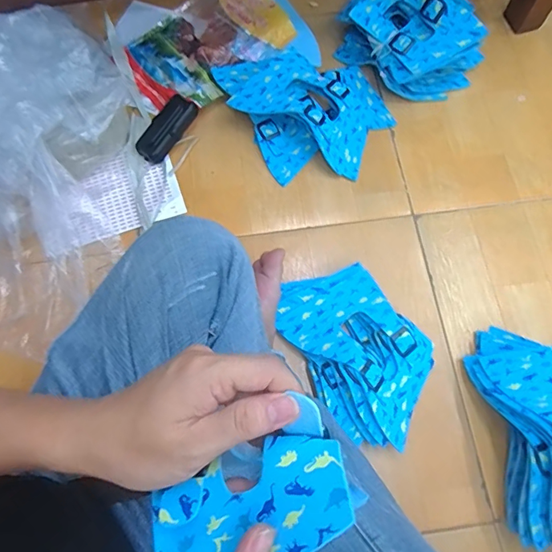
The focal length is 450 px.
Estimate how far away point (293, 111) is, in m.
0.662
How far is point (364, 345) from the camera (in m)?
0.547
